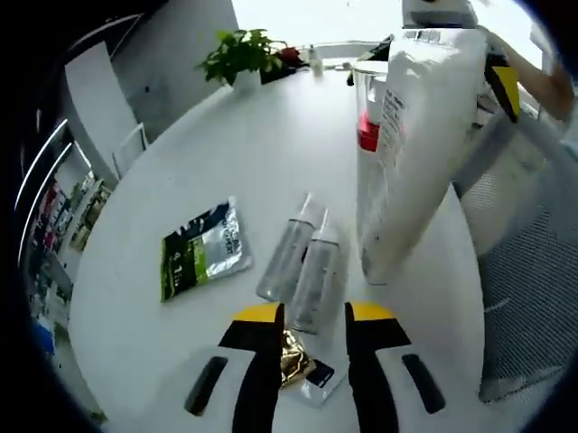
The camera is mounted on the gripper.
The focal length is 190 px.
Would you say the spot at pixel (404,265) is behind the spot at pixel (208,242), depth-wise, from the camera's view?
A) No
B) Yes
A
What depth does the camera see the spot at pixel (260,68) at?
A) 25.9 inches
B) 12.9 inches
A
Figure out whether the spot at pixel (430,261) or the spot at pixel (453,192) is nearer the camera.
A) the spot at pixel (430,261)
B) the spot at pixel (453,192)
A
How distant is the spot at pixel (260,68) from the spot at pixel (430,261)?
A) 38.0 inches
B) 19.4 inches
A
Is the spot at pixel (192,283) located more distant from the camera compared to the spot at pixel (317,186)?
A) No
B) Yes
A
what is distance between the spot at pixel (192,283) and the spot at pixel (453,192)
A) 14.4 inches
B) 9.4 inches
A
